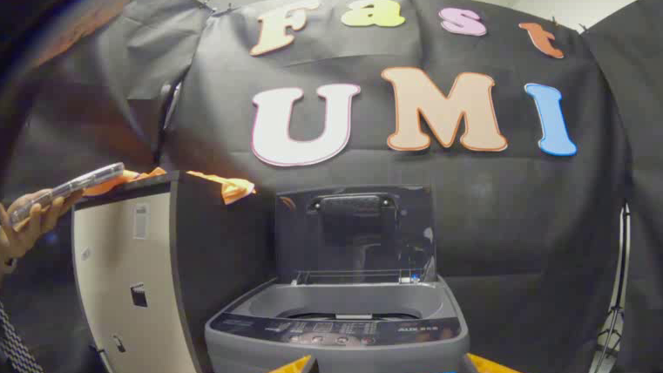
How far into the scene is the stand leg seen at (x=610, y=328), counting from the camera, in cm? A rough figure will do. That's 44cm.
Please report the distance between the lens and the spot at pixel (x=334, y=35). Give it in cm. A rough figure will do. About 78cm.
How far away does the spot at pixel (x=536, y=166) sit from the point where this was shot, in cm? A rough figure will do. Approximately 61cm.
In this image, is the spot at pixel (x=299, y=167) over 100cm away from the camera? no
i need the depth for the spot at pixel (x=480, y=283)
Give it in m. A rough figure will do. About 0.56m from the camera.
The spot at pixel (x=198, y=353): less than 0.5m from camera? yes
